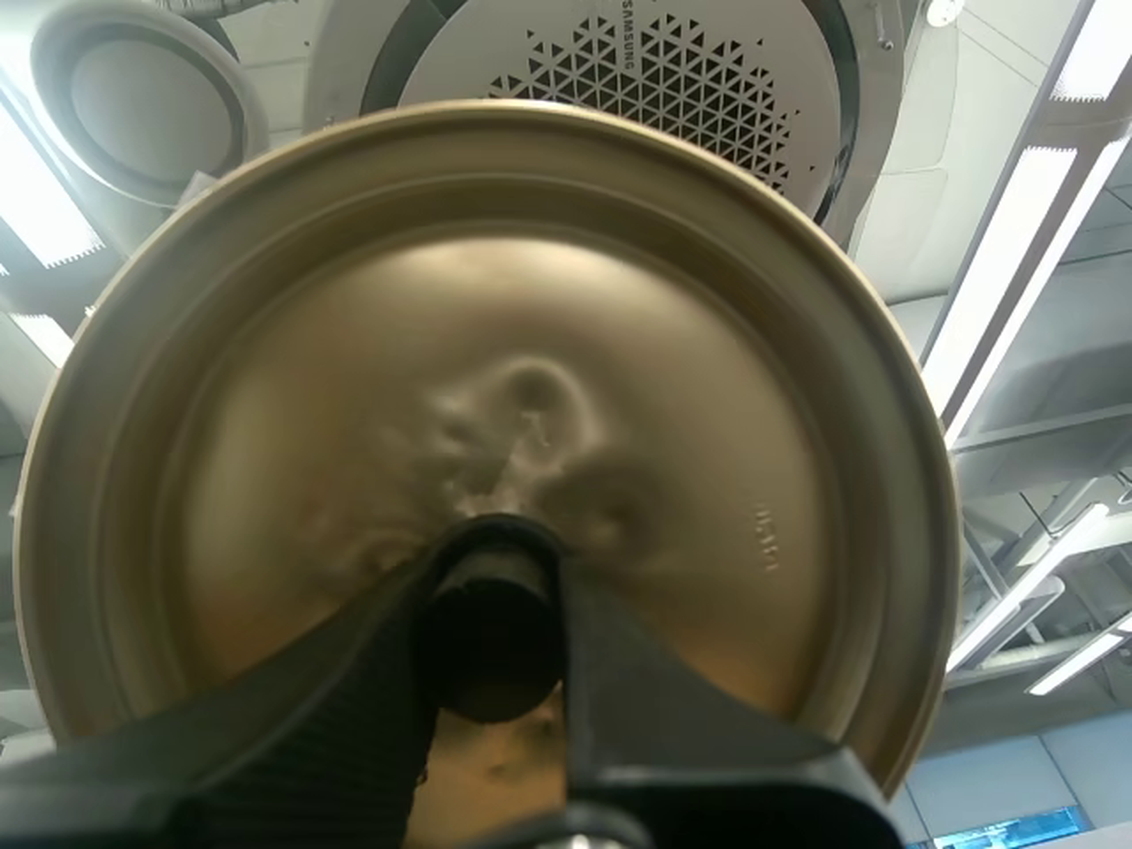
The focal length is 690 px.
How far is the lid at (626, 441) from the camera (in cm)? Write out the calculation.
Physical size ≈ 16.8 cm
Opposite edges: (49, 405), (947, 461)
Size in the image = √((947 - 49)² + (461 - 405)²) = 900 px
Distance from the camera = focal length × physical size / size in the image = 690 × 16.8 / 900 = 12.9 cm
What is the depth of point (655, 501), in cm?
13.6
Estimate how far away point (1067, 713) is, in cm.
431.1
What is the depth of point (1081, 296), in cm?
244.6
